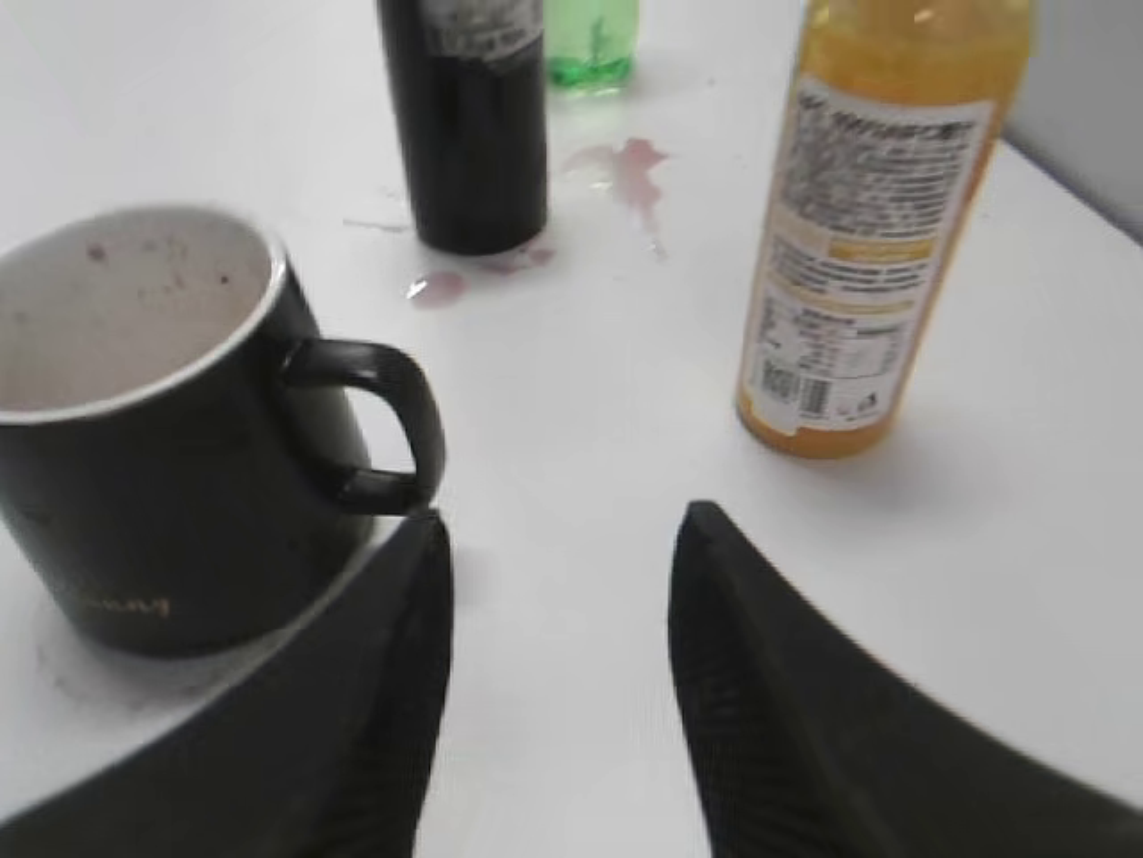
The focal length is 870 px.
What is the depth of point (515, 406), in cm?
29.5
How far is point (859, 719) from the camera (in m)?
0.07
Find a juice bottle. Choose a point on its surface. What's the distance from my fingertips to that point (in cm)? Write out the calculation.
Where the fingertips would meet: at (566, 580), depth: about 12.1 cm
Juice bottle: at (879, 215), depth: about 21.0 cm
Ahead = object depth - fingertip depth = 21.0 - 12.1 = 8.9 cm
Right of the fingertips: about 7.4 cm
Down from the fingertips: about -6.8 cm
Distance = sqrt(ahead^2 + right^2 + down^2) = sqrt(8.9^2 + 7.4^2 + (-6.8)^2) = 13.4 cm
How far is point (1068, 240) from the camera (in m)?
0.35
